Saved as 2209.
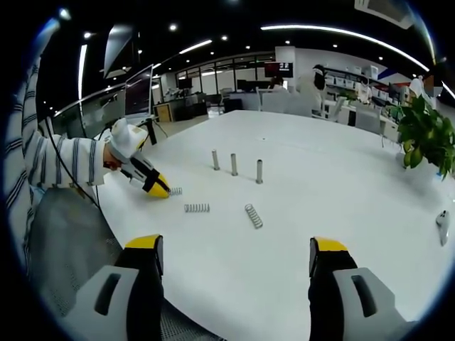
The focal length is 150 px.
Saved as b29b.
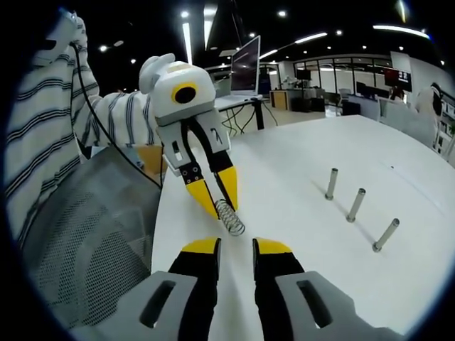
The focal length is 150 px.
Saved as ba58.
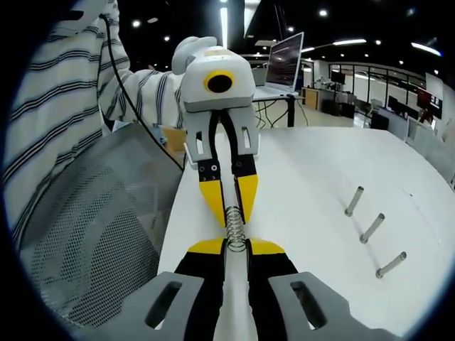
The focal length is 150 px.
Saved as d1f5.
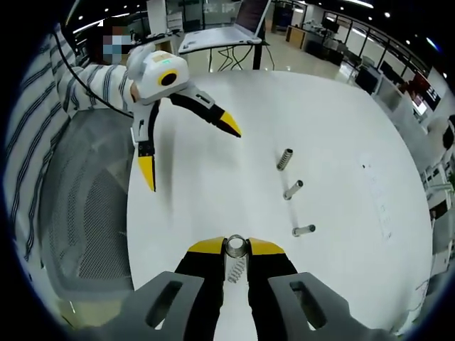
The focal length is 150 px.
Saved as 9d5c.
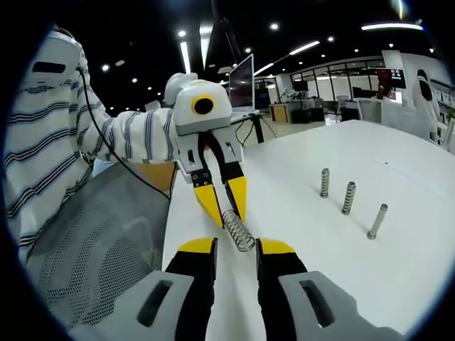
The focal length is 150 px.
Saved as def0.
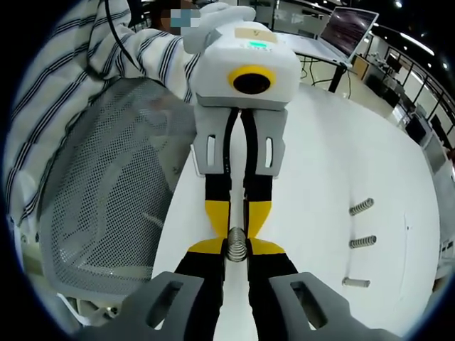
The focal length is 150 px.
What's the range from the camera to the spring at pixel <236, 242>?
112 mm
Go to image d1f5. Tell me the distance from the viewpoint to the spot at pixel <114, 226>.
222 mm
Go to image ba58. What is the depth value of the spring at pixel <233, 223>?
134 mm
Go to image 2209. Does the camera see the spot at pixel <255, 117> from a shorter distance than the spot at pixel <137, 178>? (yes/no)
no
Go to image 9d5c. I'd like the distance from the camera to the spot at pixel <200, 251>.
84 mm
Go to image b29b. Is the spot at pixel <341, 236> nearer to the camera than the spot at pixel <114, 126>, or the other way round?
the spot at pixel <341, 236>
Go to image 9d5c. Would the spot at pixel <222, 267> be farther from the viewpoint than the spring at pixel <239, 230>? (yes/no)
yes
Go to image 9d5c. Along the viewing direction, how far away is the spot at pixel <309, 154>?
440 mm
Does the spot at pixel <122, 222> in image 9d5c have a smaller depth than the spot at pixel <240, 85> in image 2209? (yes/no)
yes
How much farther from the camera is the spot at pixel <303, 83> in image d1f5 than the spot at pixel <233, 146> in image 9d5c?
283 mm
